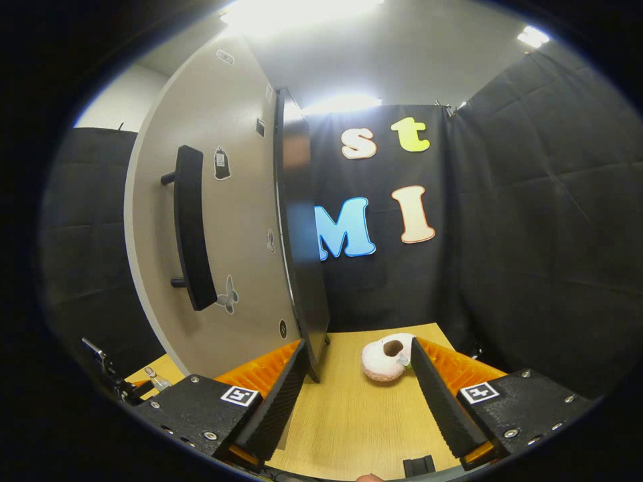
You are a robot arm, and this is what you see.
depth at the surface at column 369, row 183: 100.0 cm.
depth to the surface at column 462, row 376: 7.1 cm.
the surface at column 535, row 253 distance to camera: 43.8 cm.
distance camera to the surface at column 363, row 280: 97.6 cm.
